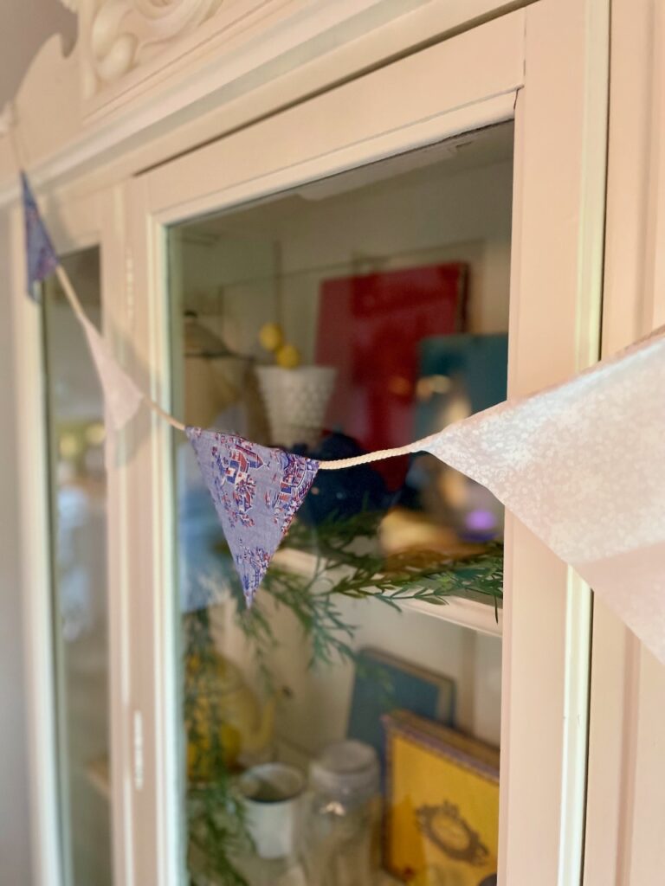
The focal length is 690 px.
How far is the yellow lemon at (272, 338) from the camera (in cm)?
92.4
